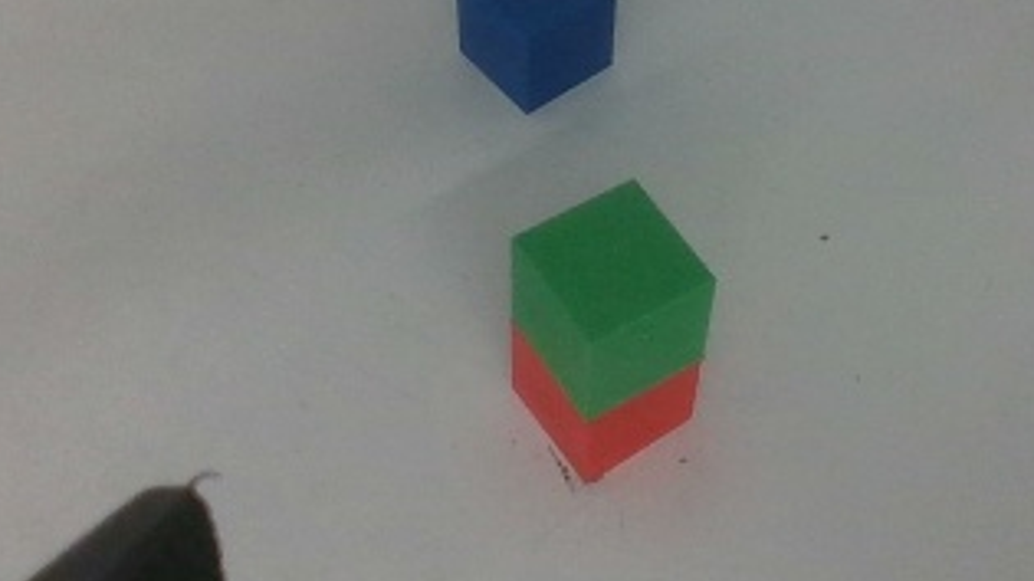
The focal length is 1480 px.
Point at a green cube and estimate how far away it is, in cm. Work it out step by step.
Pixel: (612, 280)
Opposite edges: (565, 212), (659, 378)
Span in the image = sqrt((659 - 565)**2 + (378 - 212)**2) = 191 px
Real span ~ 6.7 cm
Depth = focal length * real span / span in the image = 1480 * 6.7 / 191 = 51.9 cm
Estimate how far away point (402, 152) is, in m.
0.64
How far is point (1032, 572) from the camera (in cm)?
53.1
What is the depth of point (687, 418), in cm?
55.9
